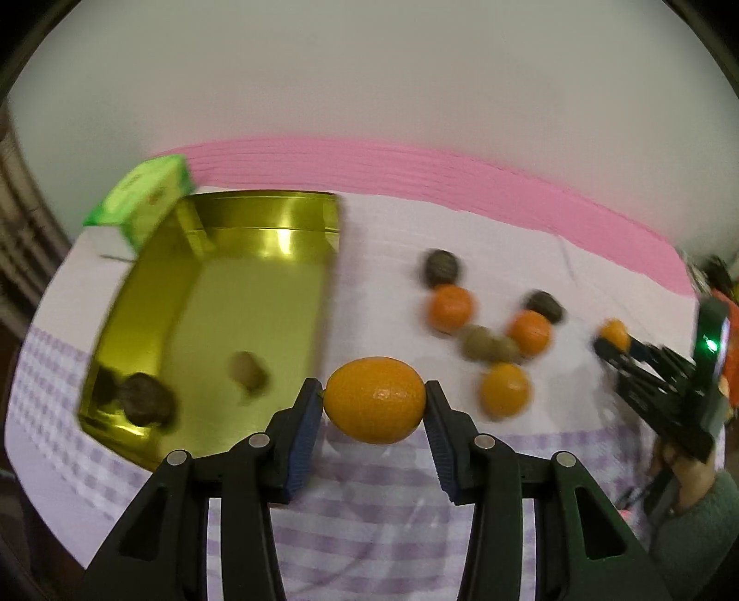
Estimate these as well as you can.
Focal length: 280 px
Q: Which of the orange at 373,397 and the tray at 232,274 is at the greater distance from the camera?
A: The farther one is the tray.
